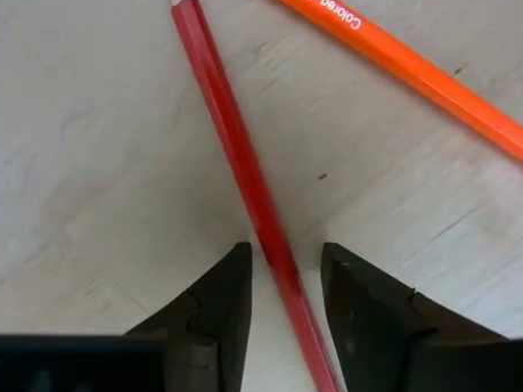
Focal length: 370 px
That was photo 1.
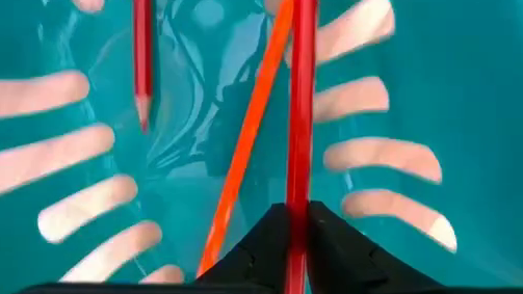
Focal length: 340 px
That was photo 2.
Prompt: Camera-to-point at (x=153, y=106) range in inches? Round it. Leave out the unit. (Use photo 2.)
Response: 6

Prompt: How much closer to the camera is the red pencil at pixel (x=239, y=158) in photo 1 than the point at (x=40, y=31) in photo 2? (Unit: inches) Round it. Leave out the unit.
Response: 2

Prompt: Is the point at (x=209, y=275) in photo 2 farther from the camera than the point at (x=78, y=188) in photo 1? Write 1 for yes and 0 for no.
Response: 0

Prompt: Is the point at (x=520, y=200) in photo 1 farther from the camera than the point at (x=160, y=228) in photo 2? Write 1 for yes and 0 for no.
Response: 0

